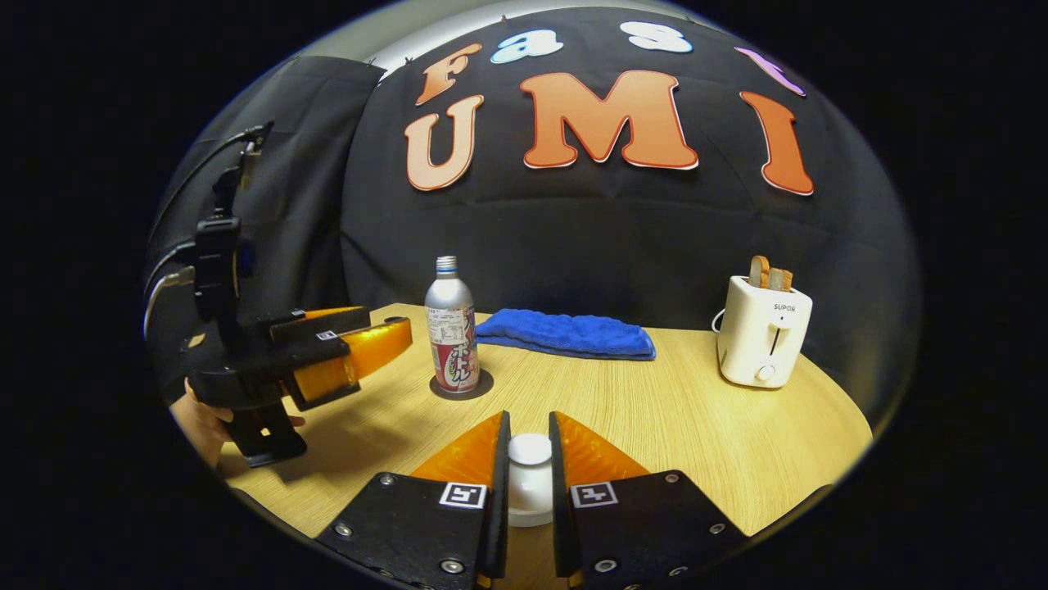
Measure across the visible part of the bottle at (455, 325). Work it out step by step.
Actual size ≈ 5.8 cm
Opposite edges: (428, 328), (475, 323)
Size in the image = sqrt((475 - 428)^2 + (328 - 323)^2) = 47 px
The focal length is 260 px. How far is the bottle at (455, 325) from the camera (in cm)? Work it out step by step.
Distance from the camera = focal length * actual size / size in the image = 260 * 5.8 / 47 = 32.1 cm
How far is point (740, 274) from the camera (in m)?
0.412
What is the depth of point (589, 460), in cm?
9.5
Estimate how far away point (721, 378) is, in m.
0.317
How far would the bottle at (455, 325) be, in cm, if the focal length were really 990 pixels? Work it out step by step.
Distance from the camera = focal length * actual size / size in the image = 990 * 5.8 / 47 = 122.2 cm
